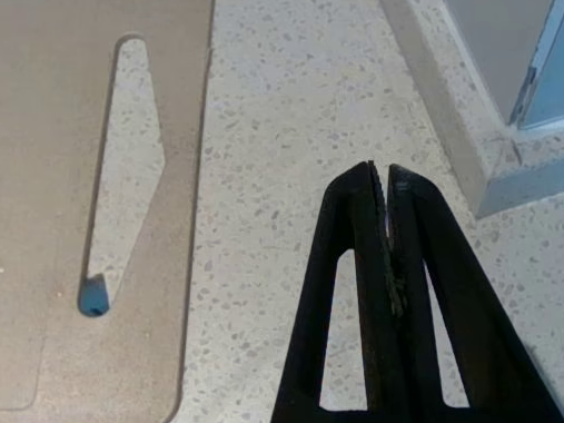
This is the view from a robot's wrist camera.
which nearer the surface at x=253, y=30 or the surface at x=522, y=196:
The surface at x=522, y=196
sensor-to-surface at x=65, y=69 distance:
36 centimetres
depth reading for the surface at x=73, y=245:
31 centimetres
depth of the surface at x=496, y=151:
30 centimetres
